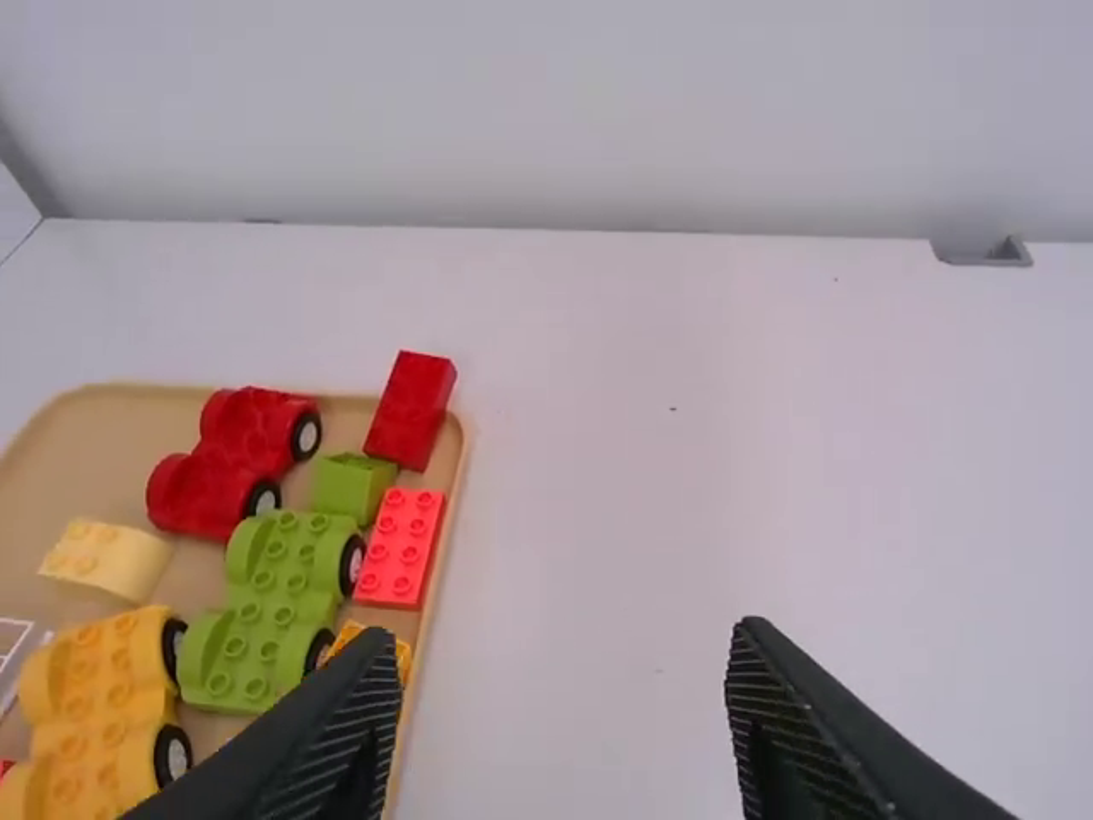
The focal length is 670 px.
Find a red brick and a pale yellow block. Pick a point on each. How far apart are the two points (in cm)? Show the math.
Red brick: at (412, 412), depth ≈ 36.3 cm
Pale yellow block: at (108, 557), depth ≈ 32.2 cm
Gap in the image plane ≈ 15.7 cm
Depth gap = 36.3 − 32.2 = 4.1 cm
Total distance = √(gap in the image plane² + depth gap²) = √(15.7² + 4.1²) = 16.2 cm
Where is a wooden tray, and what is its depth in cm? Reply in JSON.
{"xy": [60, 463], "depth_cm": 38.3}
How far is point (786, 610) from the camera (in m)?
0.313
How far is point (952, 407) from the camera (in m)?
0.390
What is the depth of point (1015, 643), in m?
0.300
